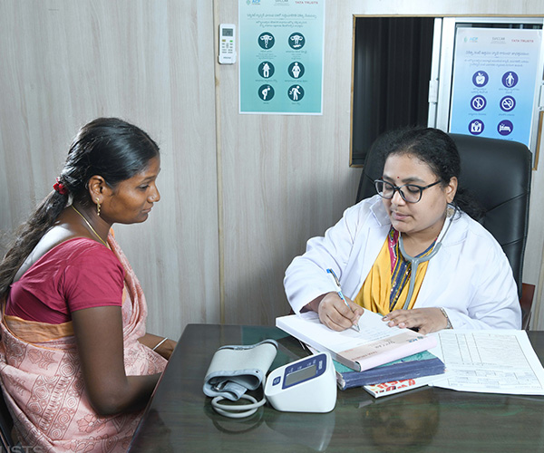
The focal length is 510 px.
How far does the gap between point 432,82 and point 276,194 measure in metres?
0.90

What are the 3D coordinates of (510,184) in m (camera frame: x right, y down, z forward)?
(0.83, -0.15, 1.80)

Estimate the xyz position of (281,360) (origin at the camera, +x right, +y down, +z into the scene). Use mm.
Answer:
(22, 303, 1165)

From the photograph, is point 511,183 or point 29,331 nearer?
point 29,331

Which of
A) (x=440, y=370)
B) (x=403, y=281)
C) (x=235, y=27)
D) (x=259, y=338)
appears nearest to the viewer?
(x=440, y=370)

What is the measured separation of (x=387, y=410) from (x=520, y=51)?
78.9 inches

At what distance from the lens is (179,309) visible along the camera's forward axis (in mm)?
2670

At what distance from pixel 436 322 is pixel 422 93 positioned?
143cm

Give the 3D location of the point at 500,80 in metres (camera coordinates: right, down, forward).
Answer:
(1.05, -0.67, 2.37)

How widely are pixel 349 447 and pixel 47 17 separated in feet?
7.61

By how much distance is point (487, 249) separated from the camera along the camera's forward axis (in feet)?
5.26

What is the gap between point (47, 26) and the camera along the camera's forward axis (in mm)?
2375

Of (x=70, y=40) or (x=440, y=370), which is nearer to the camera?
(x=440, y=370)

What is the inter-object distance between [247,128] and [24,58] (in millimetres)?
1092

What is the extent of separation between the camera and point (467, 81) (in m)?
2.38

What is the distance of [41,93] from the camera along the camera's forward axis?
245 cm

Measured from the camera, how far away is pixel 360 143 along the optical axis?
2.50 m

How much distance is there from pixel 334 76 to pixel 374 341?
1.54 m

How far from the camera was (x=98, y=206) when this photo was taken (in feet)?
4.34

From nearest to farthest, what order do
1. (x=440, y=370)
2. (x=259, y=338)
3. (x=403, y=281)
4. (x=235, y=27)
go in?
(x=440, y=370) → (x=259, y=338) → (x=403, y=281) → (x=235, y=27)

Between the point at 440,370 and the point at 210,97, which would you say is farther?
the point at 210,97

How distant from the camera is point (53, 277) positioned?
3.72ft

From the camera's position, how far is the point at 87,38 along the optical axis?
238cm
